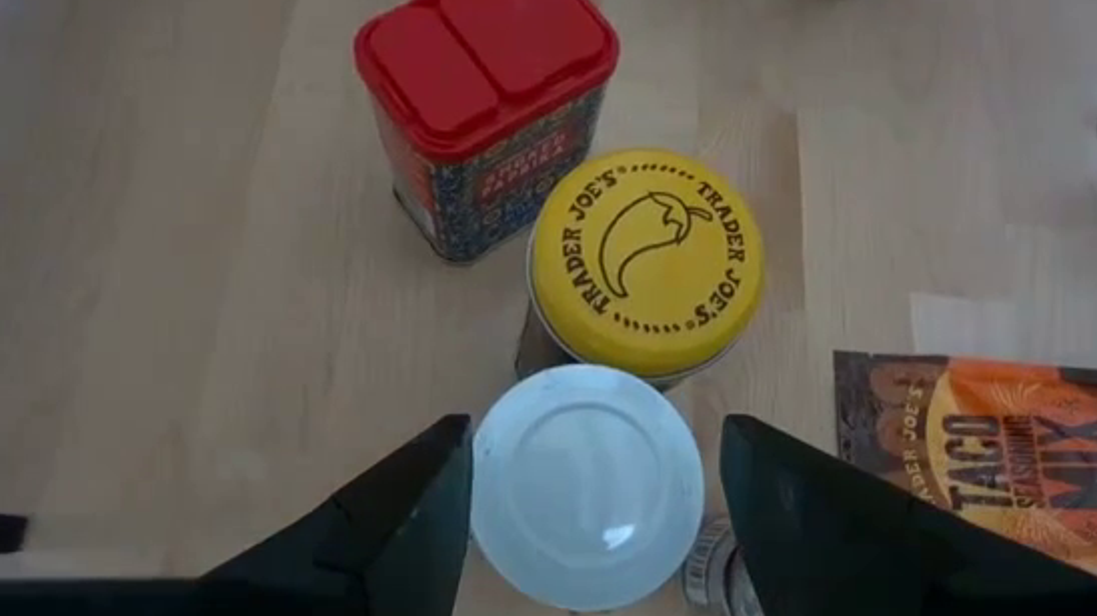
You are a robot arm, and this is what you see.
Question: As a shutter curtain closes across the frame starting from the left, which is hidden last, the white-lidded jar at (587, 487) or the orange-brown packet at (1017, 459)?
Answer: the orange-brown packet

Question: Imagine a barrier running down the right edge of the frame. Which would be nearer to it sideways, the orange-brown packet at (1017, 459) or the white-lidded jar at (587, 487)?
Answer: the orange-brown packet

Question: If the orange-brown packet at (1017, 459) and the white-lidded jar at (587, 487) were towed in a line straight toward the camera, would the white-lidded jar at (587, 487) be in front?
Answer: yes

